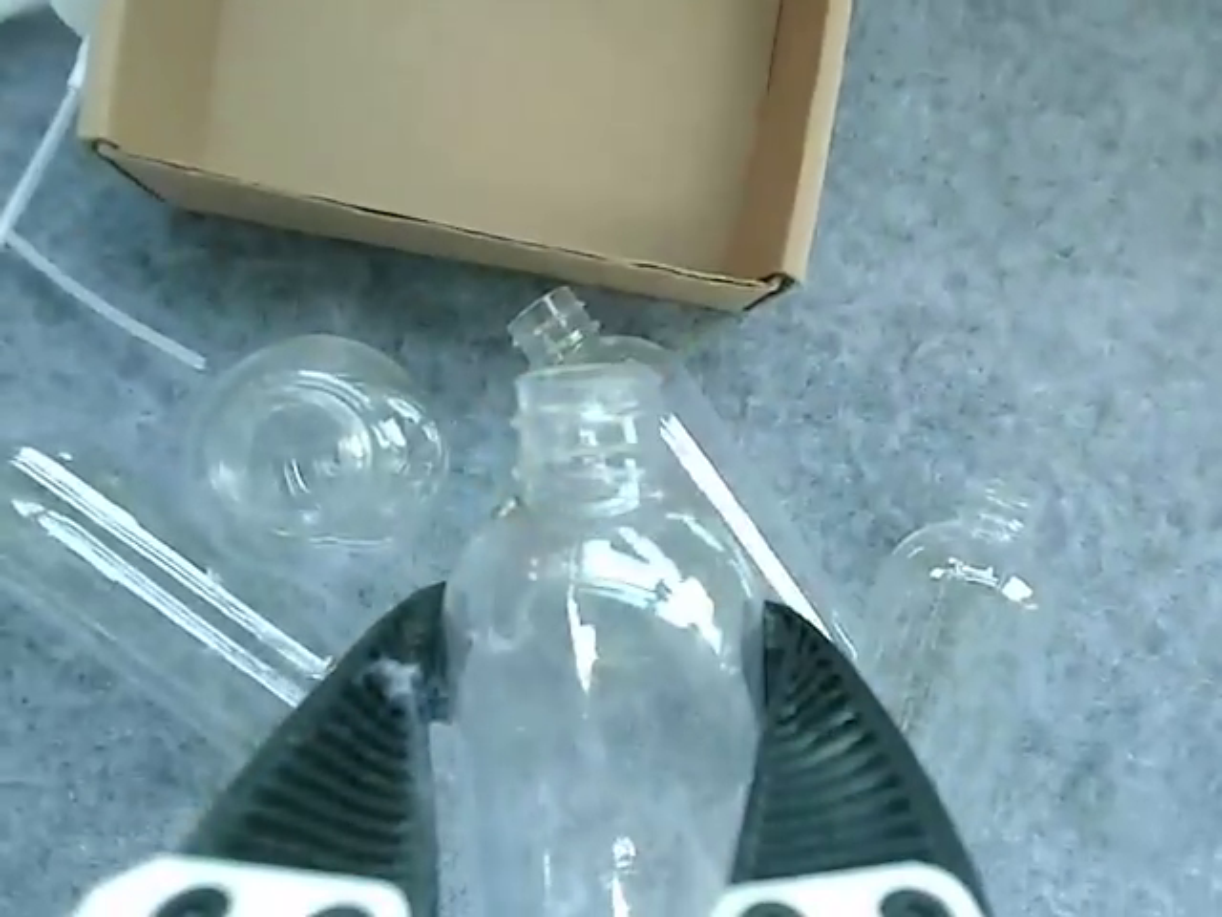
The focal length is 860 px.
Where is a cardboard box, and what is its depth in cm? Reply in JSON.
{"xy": [625, 144], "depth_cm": 22.6}
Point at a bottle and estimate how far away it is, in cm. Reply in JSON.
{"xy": [554, 329], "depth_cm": 21.7}
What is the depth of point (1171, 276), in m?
0.245
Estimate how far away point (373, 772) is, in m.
0.092
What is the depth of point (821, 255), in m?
0.234
